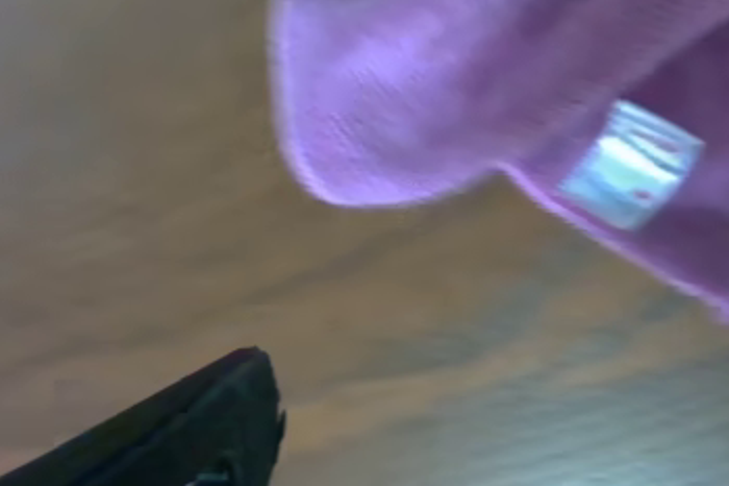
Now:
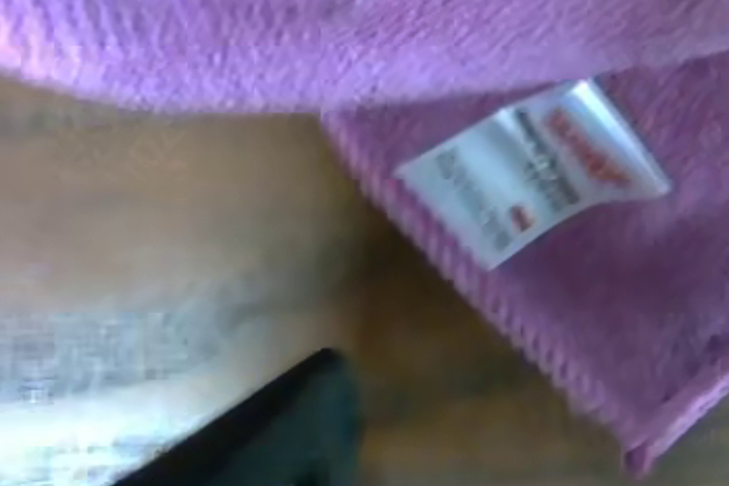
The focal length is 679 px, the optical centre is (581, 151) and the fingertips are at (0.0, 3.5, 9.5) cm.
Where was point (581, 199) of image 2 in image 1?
[672, 167]
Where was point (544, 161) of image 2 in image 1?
[639, 153]
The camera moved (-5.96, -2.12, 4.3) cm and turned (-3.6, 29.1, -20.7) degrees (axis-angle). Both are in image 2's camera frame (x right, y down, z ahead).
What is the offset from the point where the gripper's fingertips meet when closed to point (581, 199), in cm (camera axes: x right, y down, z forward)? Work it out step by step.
In image 1: (672, 167)
Lens distortion: small
With the camera's turn undone = (672, 167) rotated by (3.6, -29.1, 20.7) degrees = (318, 91)
Shift in x = 318 - 581 = -263 px
Pixels from centre = 318 - 581 = -263 px
Depth = (focal length * move right - pixels from centre * move ahead) / shift = (679 * (-5.96) - (-263) * 4.3) / (-263) = (-4046.84 - (-1130.9)) / (-263) = -2915.94 / (-263) = 11.1 cm
Right of the camera = (x - centre x) * depth / focal length = (581 - 581) * 11.1 / 679 = 0.0 cm
Down from the camera = (y - centre y) * depth / focal length = (199 - 151) * 11.1 / 679 = 0.8 cm
From the fingertips = (right, down, depth) - fingertips = (0.0, 0.8, 11.1) - (0.0, 3.5, 9.5) = (0.0, -2.7, 1.6) cm
Would closing now pinch that exact spot? no
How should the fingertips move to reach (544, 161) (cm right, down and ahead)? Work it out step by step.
In image 1: (639, 153)
Lens distortion: small
With the camera's turn undone = (639, 153) rotated by (3.6, -29.1, 20.7) degrees = (287, 64)
Shift in x = 287 - 544 = -257 px
Pixels from centre = 287 - 581 = -294 px
Depth = (focal length * move right - pixels from centre * move ahead) / shift = (679 * (-5.96) - (-294) * 4.3) / (-257) = (-4046.84 - (-1264.2)) / (-257) = -2782.64 / (-257) = 10.8 cm
Right of the camera = (x - centre x) * depth / focal length = (544 - 581) * 10.8 / 679 = -0.6 cm
Down from the camera = (y - centre y) * depth / focal length = (161 - 151) * 10.8 / 679 = 0.2 cm
From the fingertips = (right, down, depth) - fingertips = (-0.6, 0.2, 10.8) - (0.0, 3.5, 9.5) = (-0.6, -3.3, 1.3) cm
Would closing now pinch that exact spot? no
